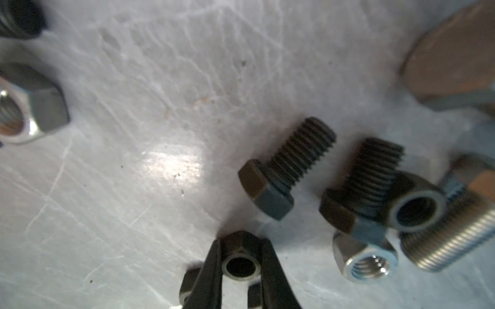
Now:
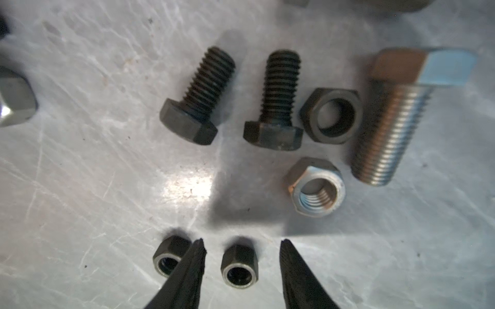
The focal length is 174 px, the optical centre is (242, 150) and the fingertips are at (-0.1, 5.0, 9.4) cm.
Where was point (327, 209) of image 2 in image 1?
[370, 279]
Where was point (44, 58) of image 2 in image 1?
[91, 70]
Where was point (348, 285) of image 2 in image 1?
out of view
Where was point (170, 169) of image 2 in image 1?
[217, 212]
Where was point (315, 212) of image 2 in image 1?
[359, 279]
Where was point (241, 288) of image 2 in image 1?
out of view
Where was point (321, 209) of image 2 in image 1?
[365, 278]
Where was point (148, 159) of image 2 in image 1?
[195, 199]
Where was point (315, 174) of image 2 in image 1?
[375, 252]
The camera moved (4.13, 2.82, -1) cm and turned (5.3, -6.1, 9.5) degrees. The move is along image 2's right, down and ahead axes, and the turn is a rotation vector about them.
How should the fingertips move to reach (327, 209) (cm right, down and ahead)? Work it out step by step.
In image 1: (370, 279)
Lens distortion: small
With the camera's turn undone = (370, 279) rotated by (-5.3, 6.1, -9.5) degrees = (439, 292)
Disparity in x = 439 - 327 = 112 px
Pixels from centre = 439 - 242 = 197 px
Depth = (focal length * move right - pixels from centre * move ahead) / disparity = (174 * 4.13 - 197 * (-1)) / 112 = (718.62 - (-197)) / 112 = 915.62 / 112 = 8.2 cm
Right of the camera ≈ 4.0 cm
Down from the camera ≈ 2.6 cm
Offset = (right, down, depth) - fingertips = (4.0, 2.6, 8.2) - (-0.1, 5.0, 9.4) = (4.1, -2.4, -1.2) cm
Would closing now pinch that exact spot? no
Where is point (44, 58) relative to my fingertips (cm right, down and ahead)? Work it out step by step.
In image 1: (91, 70)
Lens distortion: small
With the camera's turn undone = (91, 70) rotated by (-5.3, 6.1, -9.5) degrees = (116, 116)
Disparity in x = 116 - 44 = 72 px
Pixels from centre = 116 - 242 = -126 px
Depth = (focal length * move right - pixels from centre * move ahead) / disparity = (174 * 4.13 - (-126) * (-1)) / 72 = (718.62 - 126) / 72 = 592.62 / 72 = 8.2 cm
Right of the camera ≈ -9.4 cm
Down from the camera ≈ -4.1 cm
Offset = (right, down, depth) - fingertips = (-9.4, -4.1, 8.2) - (-0.1, 5.0, 9.4) = (-9.3, -9.1, -1.2) cm
Would closing now pinch that exact spot? no
